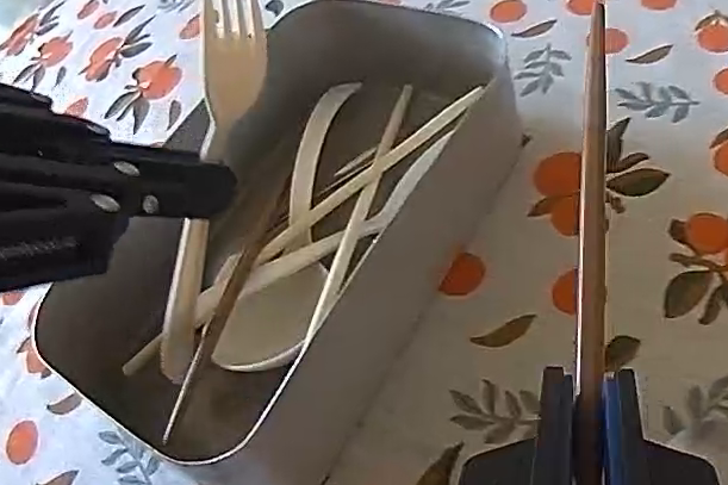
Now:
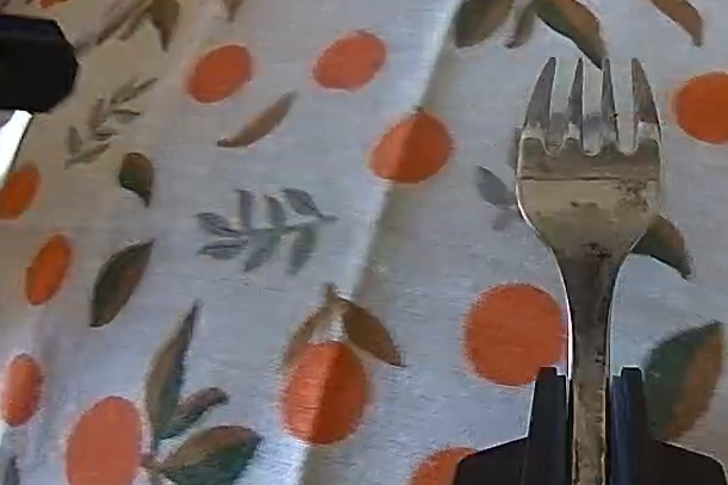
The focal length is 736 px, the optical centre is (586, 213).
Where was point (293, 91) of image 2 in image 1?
out of view
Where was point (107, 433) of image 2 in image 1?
out of view
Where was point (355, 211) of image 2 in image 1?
out of view
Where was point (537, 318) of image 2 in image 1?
out of view
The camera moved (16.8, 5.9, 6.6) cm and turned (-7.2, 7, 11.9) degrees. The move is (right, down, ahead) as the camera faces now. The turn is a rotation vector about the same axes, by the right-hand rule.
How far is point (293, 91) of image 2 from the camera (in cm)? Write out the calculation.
In image 1: out of view, so can't triangulate
Depth ≈ 18.3 cm
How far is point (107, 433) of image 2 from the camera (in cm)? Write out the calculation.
In image 1: out of view, so can't triangulate
Depth ≈ 13.8 cm
